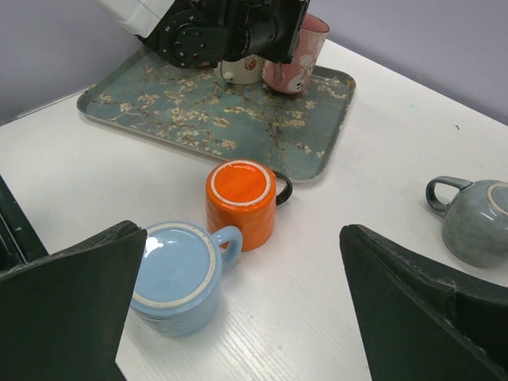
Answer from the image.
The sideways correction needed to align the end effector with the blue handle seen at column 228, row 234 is 18 millimetres left.
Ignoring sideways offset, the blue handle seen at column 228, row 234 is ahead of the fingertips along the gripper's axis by 117 millimetres.
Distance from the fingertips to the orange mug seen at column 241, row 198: 232 millimetres.
